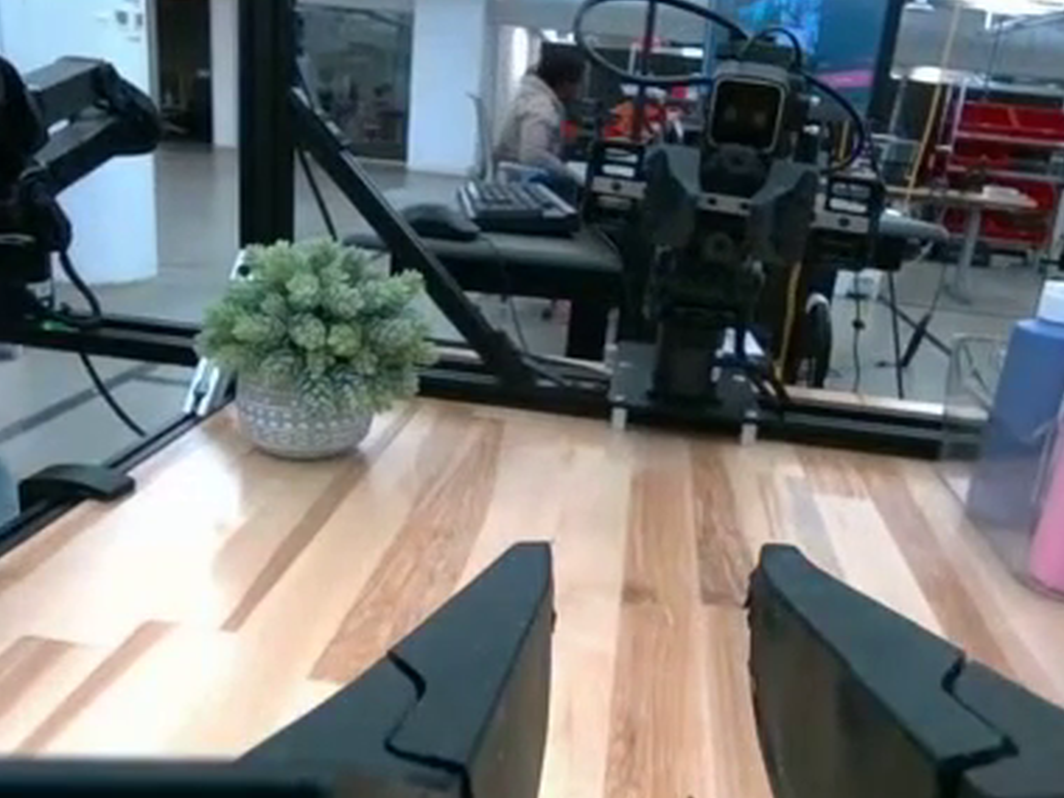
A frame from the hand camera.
(1) How wide must the gripper open to fit around the spiky green plant @ x=315, y=329? Give it in cm.
Solution: Close to 13.0 cm.
(2) Checking: how far is the spiky green plant @ x=315, y=329 from my camera right now? Give it in cm.
Solution: It's roughly 56.3 cm from the lens.
